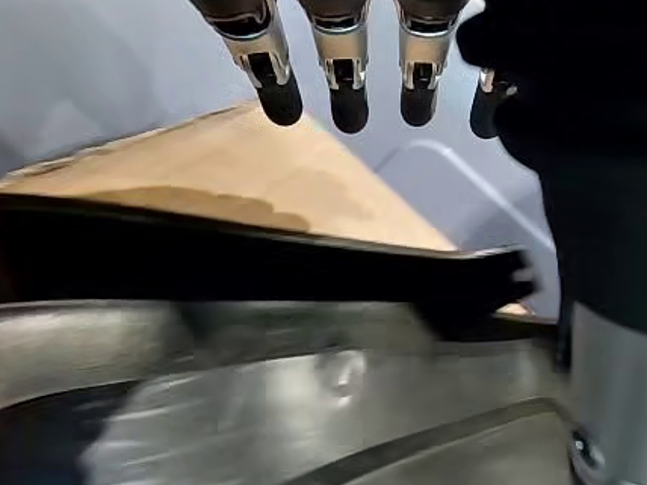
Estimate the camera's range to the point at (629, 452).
Estimated at 0.078 m.
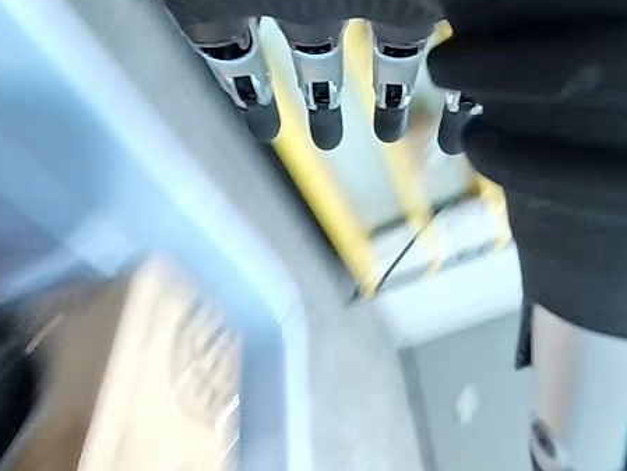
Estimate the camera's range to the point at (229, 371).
Estimated at 0.384 m.
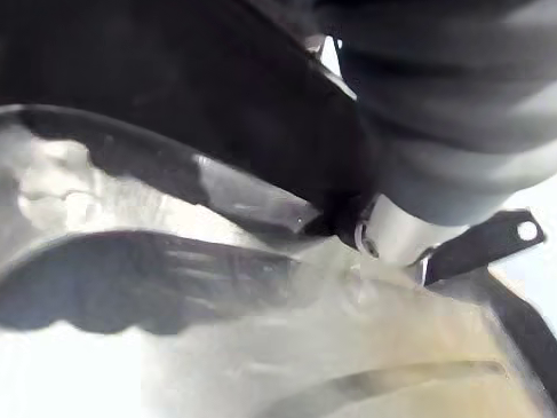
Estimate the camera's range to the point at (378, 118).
Estimated at 0.083 m.
